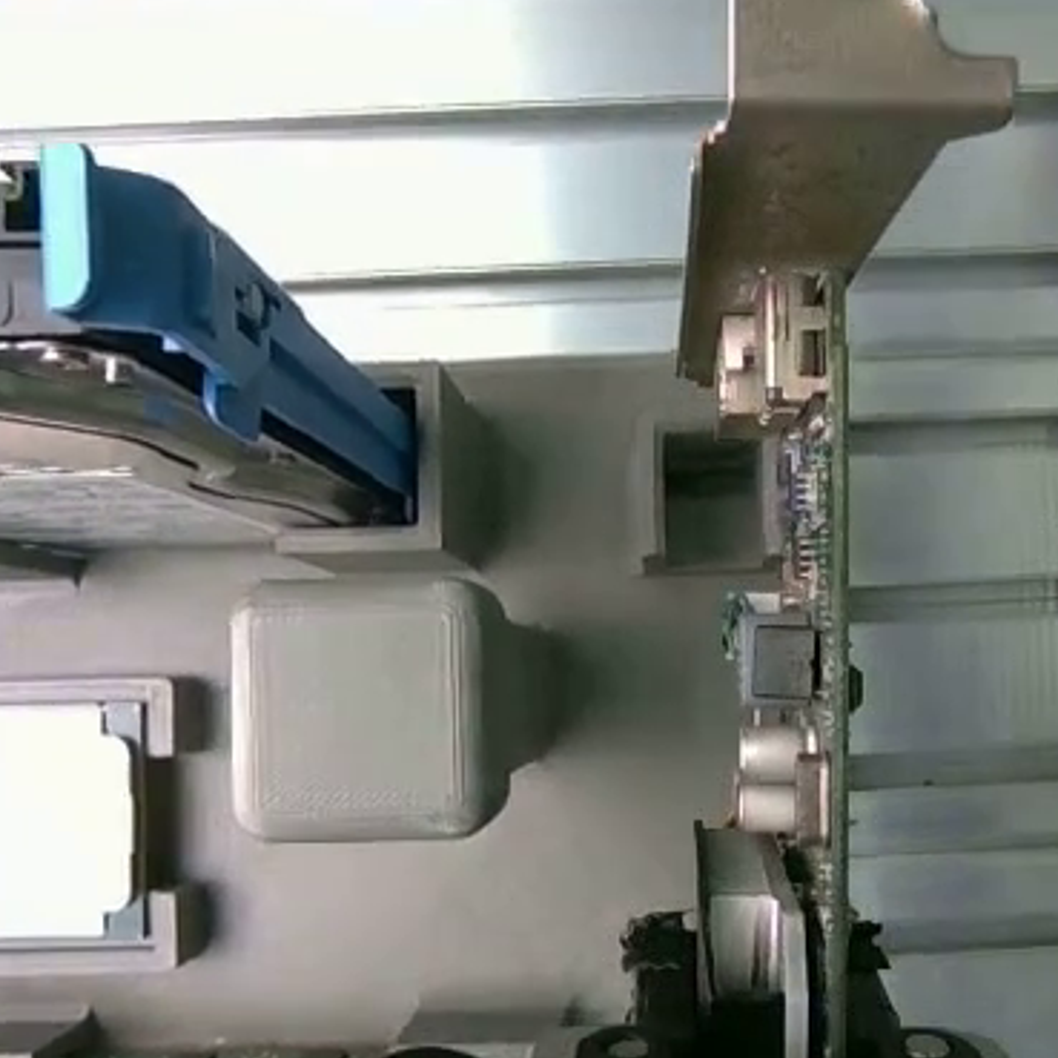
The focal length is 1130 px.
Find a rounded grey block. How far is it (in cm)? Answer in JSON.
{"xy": [365, 709], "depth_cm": 12.2}
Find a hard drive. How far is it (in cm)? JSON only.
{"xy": [64, 483], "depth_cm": 16.5}
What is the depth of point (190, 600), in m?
0.26
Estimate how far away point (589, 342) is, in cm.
26.9
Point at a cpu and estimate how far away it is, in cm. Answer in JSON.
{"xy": [41, 824], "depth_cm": 24.4}
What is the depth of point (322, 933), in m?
0.26
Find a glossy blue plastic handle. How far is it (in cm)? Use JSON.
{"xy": [210, 311], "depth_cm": 12.2}
